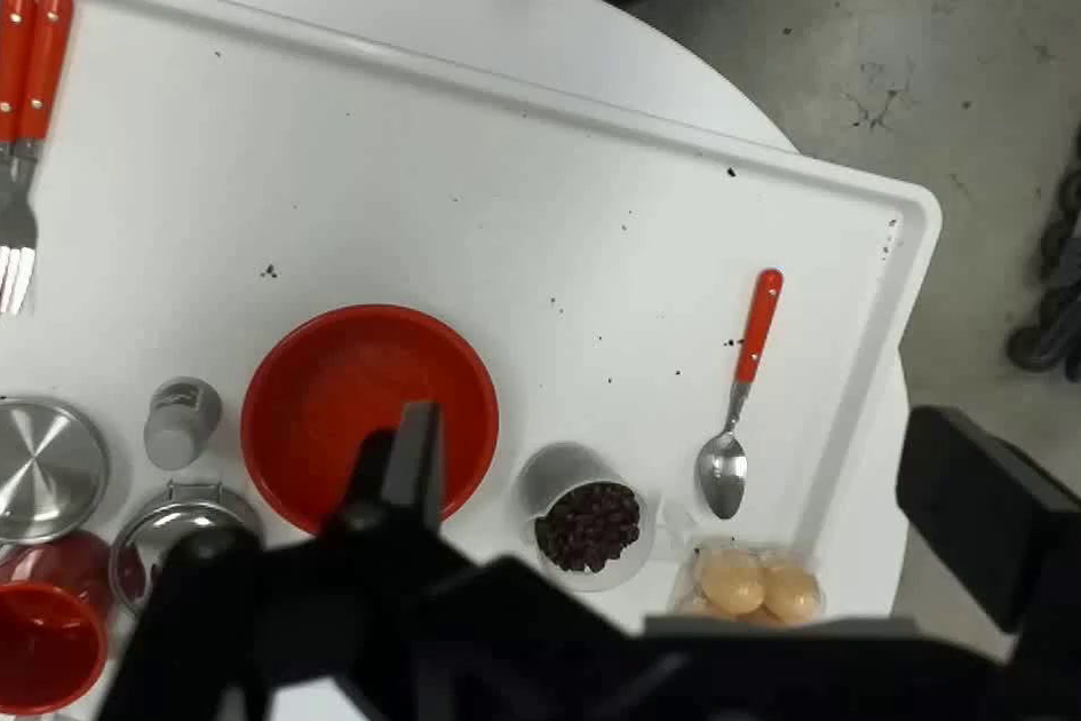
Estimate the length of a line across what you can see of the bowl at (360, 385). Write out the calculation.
True size ~ 16.4 cm
Opposite edges: (241, 429), (497, 401)
Size in pixels = sqrt((497 - 241)**2 + (429 - 401)**2) = 258 px
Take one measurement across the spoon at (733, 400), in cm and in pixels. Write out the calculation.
True size ~ 18.4 cm
Opposite edges: (713, 513), (757, 276)
Size in pixels = sqrt((757 - 713)**2 + (513 - 276)**2) = 241 px
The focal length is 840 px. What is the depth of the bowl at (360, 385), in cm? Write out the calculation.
Depth = focal length * true size / size in pixels = 840 * 16.4 / 258 = 53.4 cm
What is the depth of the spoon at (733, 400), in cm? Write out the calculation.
Depth = focal length * true size / size in pixels = 840 * 18.4 / 241 = 64.1 cm
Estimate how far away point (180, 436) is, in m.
0.523
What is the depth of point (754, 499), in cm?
67.1
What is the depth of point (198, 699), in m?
0.085
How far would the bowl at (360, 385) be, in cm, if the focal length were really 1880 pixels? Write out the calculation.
Depth = focal length * true size / size in pixels = 1880 * 16.4 / 258 = 119.5 cm
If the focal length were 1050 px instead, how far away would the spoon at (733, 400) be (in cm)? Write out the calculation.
Depth = focal length * true size / size in pixels = 1050 * 18.4 / 241 = 80.2 cm
